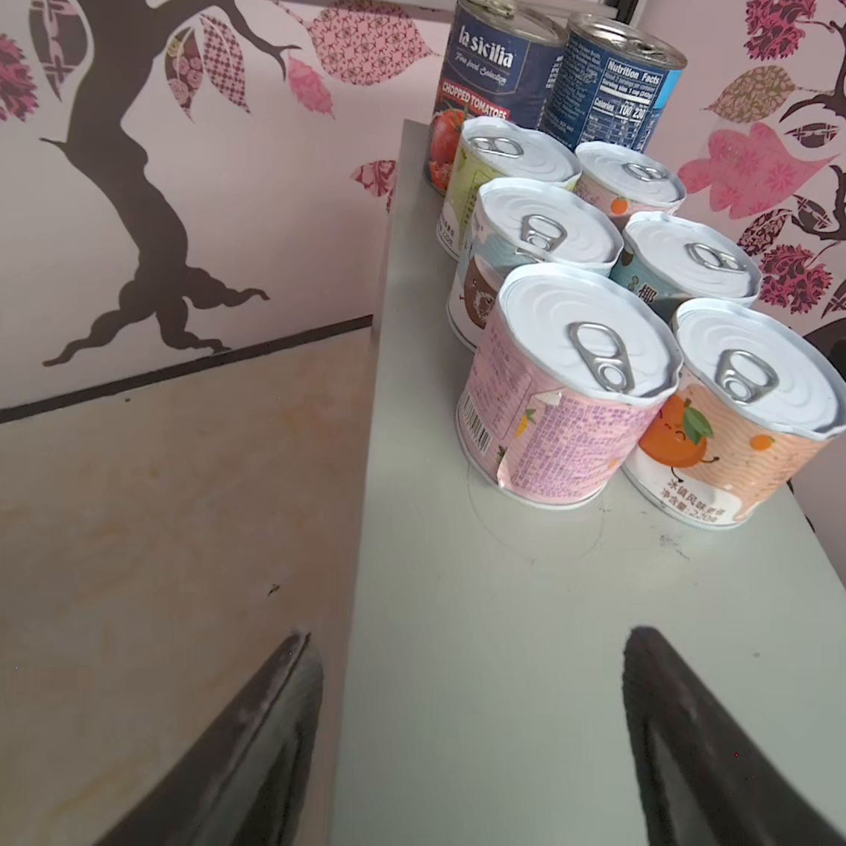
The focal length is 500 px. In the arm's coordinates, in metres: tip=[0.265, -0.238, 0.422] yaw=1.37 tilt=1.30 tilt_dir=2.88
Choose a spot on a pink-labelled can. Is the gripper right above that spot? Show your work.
Pink-labelled can: at (571, 384)
Where the gripper would land: (407, 758)
Error right in the picture ≈ 0.037 m
Error up in the picture ≈ 0.084 m
Picture right, in the arm's axes = (cos(yaw), sin(yaw)) = (cos(1.37), sin(1.37)) = (0.199, 0.980)
Picture up, in the arm's axes = (-sin(yaw), cos(yaw)) = (-0.980, 0.199)
Move = error right · picture right + error up · picture up = 0.037 · (0.199, 0.980) + 0.084 · (-0.980, 0.199) = (-0.075, 0.053) m
New position = tip + move = (0.265, -0.238) + (-0.075, 0.053) = (0.190, -0.185) m
Length of the move = √((-0.075)² + 0.053²) = 0.092 m
Lined up (within 0.02 m)? 0.092 ≥ 0.02, so no
